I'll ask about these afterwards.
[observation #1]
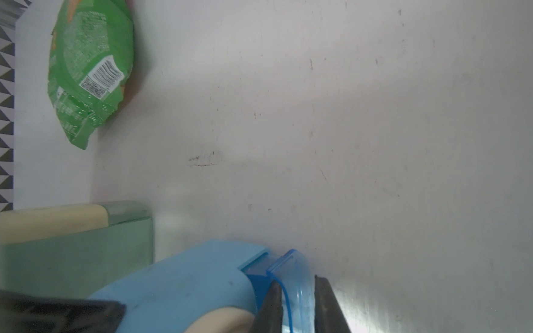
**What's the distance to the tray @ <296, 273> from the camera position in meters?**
~0.108 meters.

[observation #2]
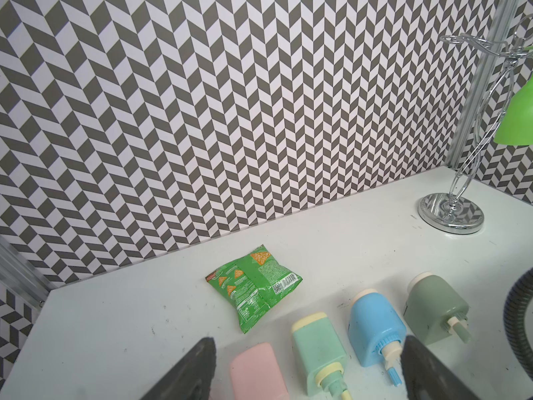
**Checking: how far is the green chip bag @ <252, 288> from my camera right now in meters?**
~0.384 meters.

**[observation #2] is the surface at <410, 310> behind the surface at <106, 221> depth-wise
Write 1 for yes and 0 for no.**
0

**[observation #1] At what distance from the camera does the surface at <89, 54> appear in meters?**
~0.184 meters.

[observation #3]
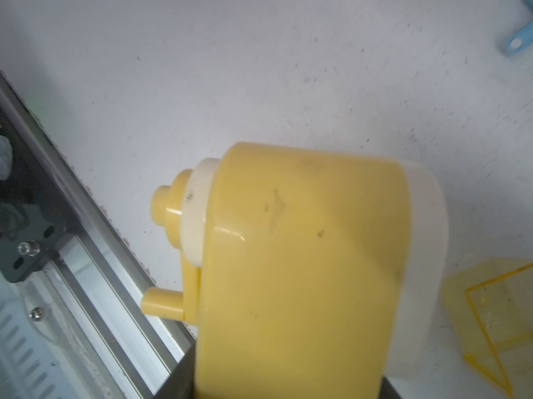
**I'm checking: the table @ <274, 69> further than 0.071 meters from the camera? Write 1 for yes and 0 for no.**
1

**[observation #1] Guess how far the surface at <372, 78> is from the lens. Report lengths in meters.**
~0.099 meters.

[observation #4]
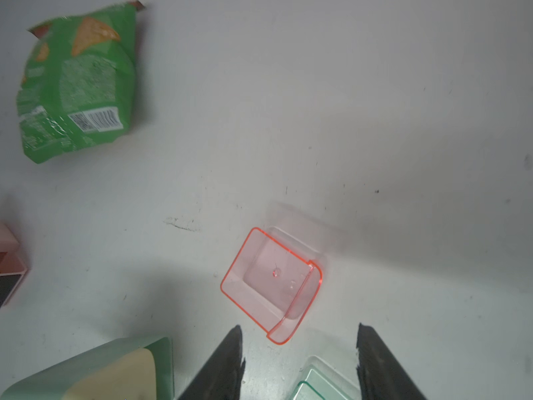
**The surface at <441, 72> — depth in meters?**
~0.177 meters.

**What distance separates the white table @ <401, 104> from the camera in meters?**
~0.181 meters.

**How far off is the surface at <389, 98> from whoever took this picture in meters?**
~0.185 meters.

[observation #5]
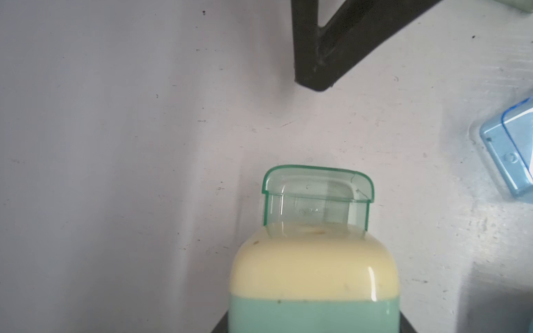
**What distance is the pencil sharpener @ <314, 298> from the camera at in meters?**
~0.063 meters.

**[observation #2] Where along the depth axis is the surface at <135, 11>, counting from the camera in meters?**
~0.377 meters.

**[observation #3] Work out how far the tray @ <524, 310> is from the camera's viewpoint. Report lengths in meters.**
~0.144 meters.

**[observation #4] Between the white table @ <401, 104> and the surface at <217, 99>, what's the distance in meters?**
~0.169 meters.

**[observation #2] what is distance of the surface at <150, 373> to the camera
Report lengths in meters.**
~0.343 meters.

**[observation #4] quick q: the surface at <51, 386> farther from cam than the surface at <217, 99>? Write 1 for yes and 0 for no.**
0

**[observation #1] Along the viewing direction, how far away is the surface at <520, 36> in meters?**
~0.071 meters.

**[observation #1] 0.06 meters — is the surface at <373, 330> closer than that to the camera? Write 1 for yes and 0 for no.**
0

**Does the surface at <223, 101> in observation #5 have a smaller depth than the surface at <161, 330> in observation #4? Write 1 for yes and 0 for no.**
1

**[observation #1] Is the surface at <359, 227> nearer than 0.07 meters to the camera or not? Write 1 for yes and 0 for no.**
0

